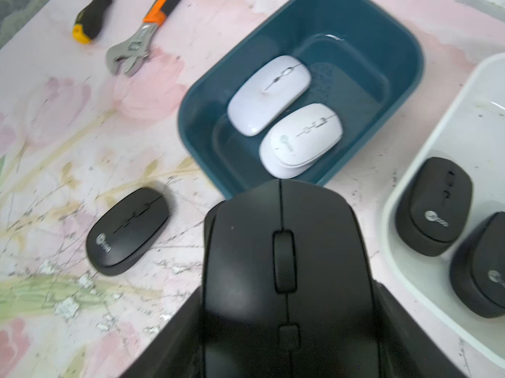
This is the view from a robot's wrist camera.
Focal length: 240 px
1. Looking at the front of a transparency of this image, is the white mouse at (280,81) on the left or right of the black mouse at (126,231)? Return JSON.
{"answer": "right"}
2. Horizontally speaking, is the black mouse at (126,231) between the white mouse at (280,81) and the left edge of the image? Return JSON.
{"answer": "yes"}
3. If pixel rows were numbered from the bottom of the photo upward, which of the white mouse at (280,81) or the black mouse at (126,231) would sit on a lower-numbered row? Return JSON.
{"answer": "the black mouse"}
